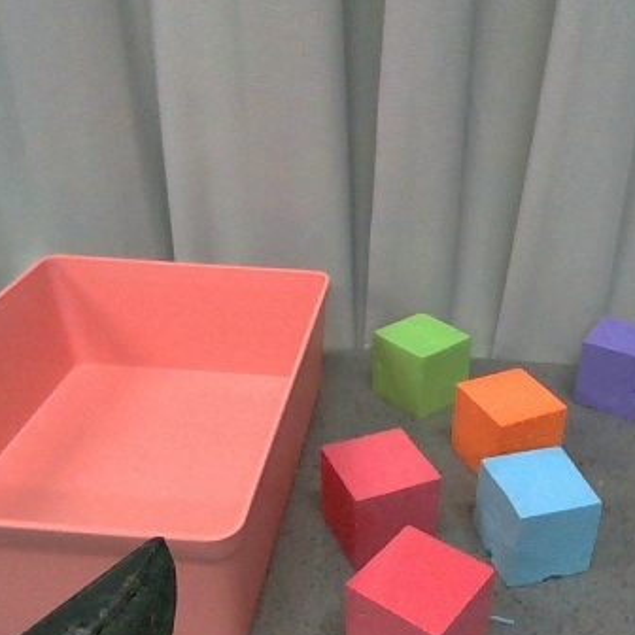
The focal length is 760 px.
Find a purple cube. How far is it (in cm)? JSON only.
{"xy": [624, 352], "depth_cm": 62.9}
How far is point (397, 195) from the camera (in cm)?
64.1
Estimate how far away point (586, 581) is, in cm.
49.0
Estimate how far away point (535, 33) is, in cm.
58.8
